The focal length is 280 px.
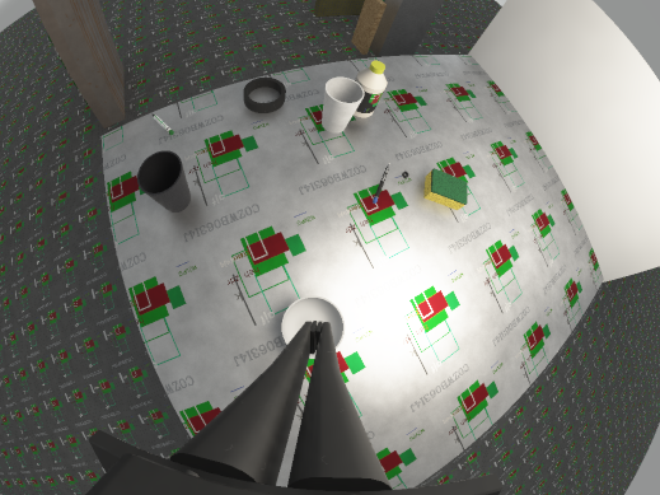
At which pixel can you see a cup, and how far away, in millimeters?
(163, 177), 435 millimeters

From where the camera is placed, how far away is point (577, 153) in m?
0.618

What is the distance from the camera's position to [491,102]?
28.96 inches

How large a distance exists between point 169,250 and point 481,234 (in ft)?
2.094

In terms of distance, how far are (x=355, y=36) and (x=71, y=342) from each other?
241.1cm

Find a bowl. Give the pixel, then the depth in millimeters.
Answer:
(313, 312), 467 millimeters

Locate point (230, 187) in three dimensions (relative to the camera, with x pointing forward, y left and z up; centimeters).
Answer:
(49.9, 18.5, 10.9)

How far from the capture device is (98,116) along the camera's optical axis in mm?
1038

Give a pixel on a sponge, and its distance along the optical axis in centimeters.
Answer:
(445, 190), 54.4 centimeters

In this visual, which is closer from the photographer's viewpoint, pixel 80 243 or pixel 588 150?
pixel 588 150

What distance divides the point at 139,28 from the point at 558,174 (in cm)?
274.1

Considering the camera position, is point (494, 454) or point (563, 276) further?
point (494, 454)

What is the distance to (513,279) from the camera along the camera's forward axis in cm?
56.9

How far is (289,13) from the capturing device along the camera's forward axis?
5.354ft

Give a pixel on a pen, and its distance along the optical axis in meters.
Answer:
(380,185), 0.551 meters

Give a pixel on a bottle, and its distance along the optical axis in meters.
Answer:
(371,88), 0.509 meters

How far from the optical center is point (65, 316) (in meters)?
0.888

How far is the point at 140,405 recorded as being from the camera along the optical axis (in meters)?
0.882

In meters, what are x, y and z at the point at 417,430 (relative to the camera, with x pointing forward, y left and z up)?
(0.444, -0.162, -0.348)

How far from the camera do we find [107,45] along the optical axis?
929 millimetres

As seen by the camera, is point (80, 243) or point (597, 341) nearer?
point (80, 243)

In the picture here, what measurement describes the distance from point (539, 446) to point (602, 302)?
4.129ft
